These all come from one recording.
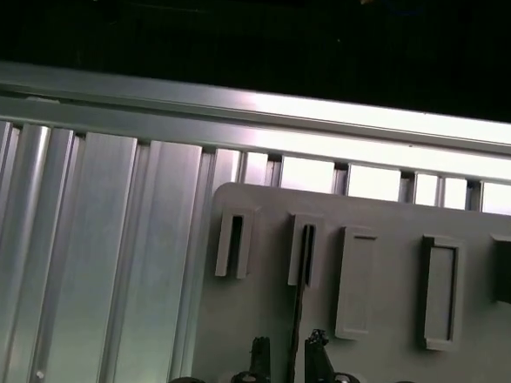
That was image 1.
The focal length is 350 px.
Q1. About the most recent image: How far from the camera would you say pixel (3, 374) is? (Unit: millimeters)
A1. 194 millimetres

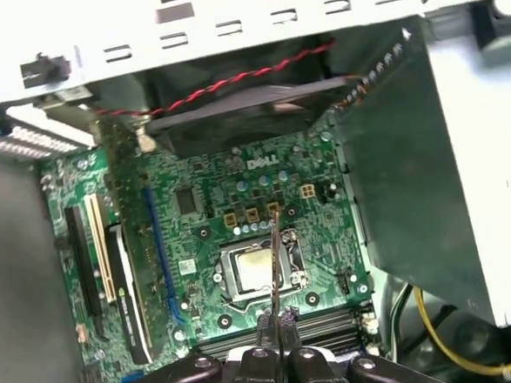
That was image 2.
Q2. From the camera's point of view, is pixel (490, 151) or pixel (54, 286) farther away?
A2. pixel (54, 286)

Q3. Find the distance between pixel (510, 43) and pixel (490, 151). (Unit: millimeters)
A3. 48 millimetres

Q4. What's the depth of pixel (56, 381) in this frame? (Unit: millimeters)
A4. 245 millimetres

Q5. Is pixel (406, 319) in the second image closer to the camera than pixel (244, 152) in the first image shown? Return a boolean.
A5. false

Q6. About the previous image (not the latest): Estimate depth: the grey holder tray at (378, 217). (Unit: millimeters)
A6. 195 millimetres

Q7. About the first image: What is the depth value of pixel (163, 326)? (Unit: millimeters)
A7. 195 millimetres

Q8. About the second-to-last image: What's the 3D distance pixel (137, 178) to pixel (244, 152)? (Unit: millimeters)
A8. 65 millimetres

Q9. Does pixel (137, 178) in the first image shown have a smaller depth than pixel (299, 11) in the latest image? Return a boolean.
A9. false

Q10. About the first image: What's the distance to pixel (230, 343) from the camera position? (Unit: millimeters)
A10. 190 millimetres

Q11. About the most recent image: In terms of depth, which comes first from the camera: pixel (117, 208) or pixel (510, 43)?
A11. pixel (510, 43)

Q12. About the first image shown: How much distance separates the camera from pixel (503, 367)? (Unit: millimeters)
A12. 189 millimetres

